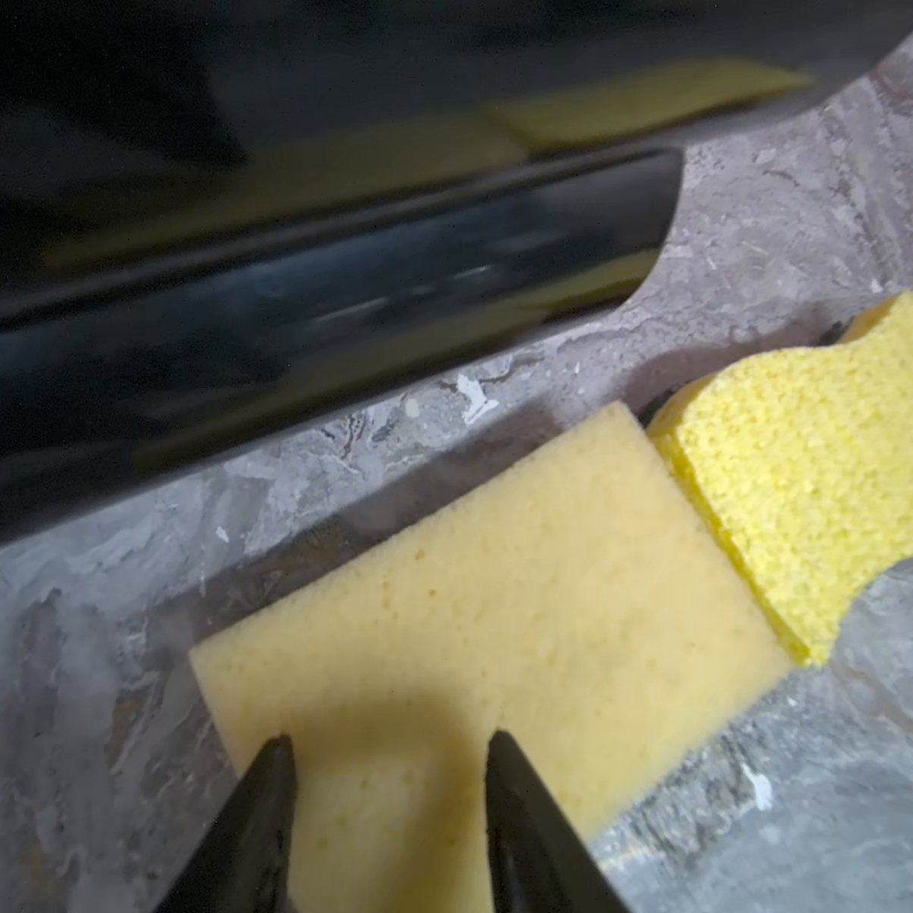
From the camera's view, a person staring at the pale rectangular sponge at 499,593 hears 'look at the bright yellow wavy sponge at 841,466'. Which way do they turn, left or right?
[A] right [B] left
A
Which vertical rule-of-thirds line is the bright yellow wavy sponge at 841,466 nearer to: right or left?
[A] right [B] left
A
